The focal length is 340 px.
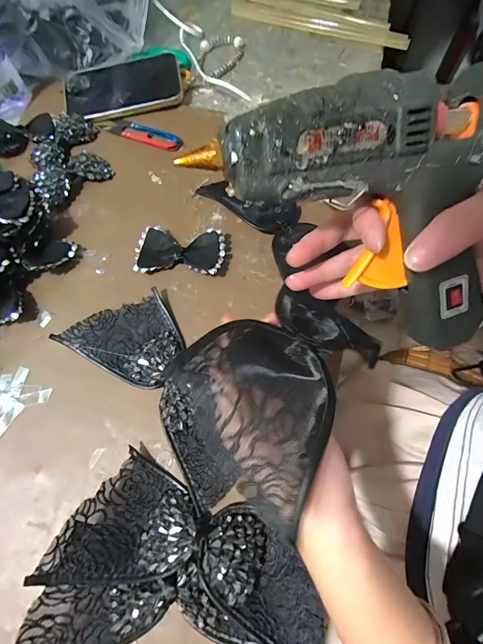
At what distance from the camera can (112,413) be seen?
315mm

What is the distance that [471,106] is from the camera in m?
0.18

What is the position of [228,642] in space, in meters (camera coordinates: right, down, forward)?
(-0.009, 0.230, 0.241)

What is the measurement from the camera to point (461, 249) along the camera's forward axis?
18.0 centimetres

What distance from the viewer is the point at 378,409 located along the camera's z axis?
1.274ft

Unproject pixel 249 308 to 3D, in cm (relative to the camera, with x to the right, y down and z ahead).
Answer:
(0.9, -1.4, 34.7)

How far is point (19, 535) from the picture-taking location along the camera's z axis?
0.28m

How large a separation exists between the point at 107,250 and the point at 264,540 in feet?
1.06

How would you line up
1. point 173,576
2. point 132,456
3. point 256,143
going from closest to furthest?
point 256,143 < point 173,576 < point 132,456

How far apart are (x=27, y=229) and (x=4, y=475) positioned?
240 mm

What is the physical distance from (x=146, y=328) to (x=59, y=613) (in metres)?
0.23

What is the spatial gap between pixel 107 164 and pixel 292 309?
334 mm

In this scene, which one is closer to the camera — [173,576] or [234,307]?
[173,576]

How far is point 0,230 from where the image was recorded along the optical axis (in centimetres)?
33.7

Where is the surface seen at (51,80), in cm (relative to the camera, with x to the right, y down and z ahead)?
(-27.6, -35.0, 48.8)

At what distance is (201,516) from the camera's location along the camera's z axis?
0.862 ft

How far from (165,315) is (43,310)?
5.20 inches

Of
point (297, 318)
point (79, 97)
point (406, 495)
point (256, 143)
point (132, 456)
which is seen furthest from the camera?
point (79, 97)

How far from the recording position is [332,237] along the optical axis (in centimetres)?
22.5

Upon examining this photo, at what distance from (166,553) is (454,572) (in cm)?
23.4

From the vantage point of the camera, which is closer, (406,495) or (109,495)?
(109,495)

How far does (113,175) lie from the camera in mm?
421

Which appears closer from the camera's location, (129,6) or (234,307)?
(234,307)
